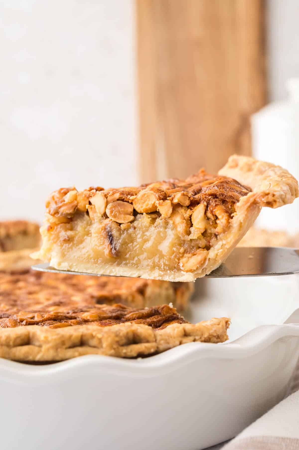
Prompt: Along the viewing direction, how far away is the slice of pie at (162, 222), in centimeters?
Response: About 31.8 centimeters.

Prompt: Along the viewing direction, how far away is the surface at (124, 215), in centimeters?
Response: About 31.9 centimeters.

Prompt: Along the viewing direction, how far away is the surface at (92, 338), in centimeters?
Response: About 25.4 centimeters.

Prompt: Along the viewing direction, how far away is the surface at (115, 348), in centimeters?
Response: About 25.3 centimeters.

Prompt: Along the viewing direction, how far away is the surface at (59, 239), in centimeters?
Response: About 33.5 centimeters.

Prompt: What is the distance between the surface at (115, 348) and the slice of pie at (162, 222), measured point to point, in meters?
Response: roughly 0.080 meters

